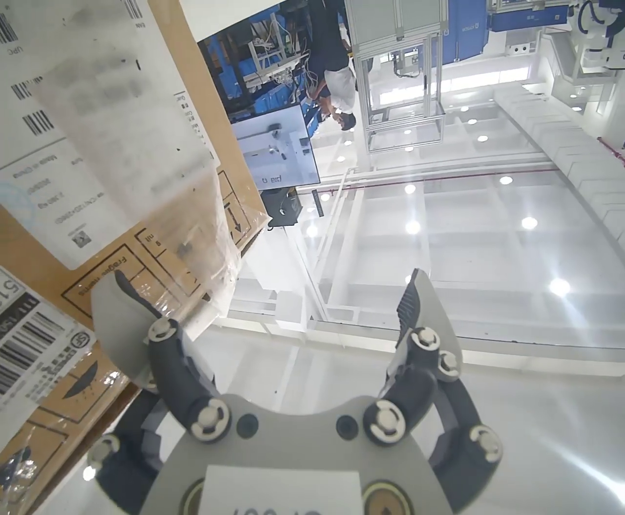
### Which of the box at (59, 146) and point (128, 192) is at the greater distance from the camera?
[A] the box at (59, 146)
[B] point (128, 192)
B

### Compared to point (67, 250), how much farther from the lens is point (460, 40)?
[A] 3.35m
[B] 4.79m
A

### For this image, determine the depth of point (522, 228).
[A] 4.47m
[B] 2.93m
A

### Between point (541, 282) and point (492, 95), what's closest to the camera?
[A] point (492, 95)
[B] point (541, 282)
B

